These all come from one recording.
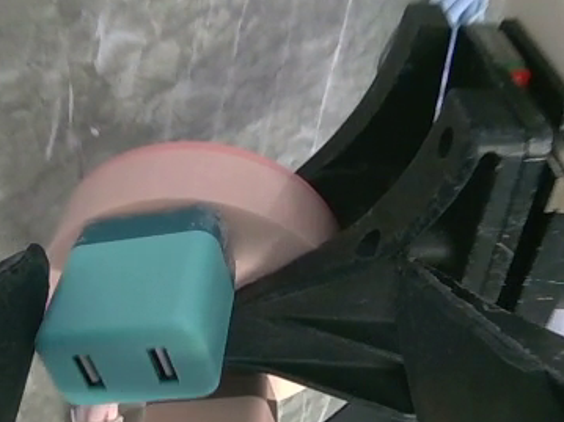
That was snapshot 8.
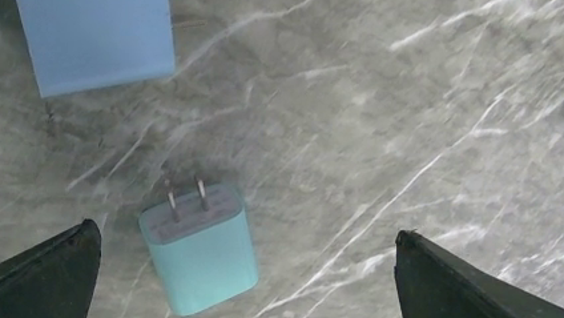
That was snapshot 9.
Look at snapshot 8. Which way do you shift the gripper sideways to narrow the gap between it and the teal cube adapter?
Left
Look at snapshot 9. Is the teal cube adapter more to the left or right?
Left
